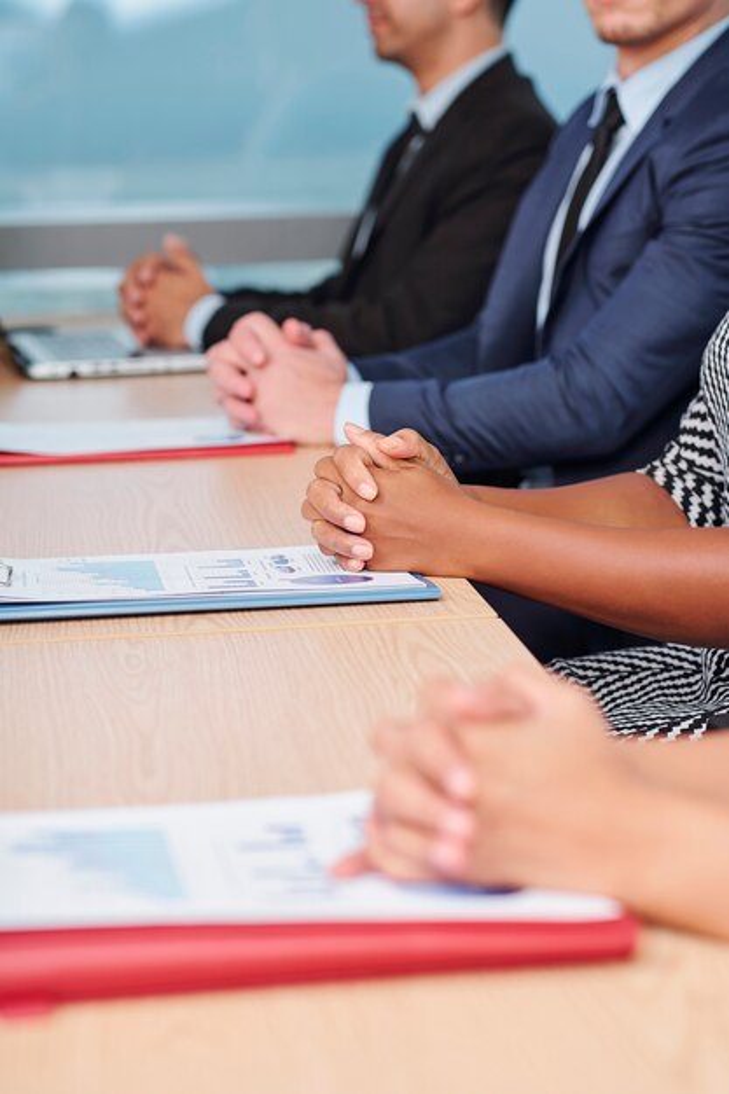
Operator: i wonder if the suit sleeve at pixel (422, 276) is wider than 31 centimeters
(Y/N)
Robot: N
